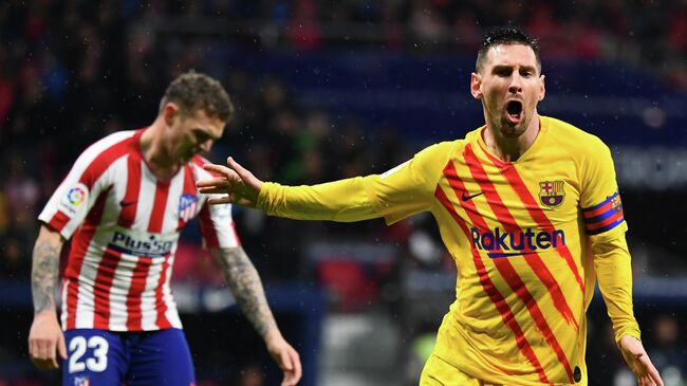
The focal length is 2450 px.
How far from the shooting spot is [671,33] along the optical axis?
3041 centimetres

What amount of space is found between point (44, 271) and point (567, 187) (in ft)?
9.67

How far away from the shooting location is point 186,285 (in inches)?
711

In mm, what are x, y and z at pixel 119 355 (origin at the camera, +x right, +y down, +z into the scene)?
(-983, 716, 10773)

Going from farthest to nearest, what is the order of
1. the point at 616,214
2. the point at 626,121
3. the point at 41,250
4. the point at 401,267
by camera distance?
the point at 626,121 → the point at 401,267 → the point at 41,250 → the point at 616,214

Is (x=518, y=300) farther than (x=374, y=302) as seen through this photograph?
No

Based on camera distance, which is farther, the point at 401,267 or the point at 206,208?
the point at 401,267

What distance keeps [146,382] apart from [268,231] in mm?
7931

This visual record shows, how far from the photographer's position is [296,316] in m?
18.3

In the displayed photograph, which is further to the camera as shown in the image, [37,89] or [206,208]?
[37,89]

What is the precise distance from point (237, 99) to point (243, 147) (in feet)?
3.50

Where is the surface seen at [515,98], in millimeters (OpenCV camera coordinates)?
(602, -329, 8578)

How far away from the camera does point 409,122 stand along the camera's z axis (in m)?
24.5

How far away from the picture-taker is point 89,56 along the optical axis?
2106 cm

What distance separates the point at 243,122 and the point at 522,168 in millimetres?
12352

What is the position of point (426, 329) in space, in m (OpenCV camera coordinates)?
(0.65, 1.07, 19.16)

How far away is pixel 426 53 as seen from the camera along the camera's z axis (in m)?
25.7

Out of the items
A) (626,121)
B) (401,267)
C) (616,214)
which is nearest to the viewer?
(616,214)

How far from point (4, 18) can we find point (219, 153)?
3182 millimetres

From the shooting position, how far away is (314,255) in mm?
20281

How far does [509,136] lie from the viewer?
874 centimetres

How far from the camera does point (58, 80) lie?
21.5 m

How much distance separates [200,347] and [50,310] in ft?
28.0
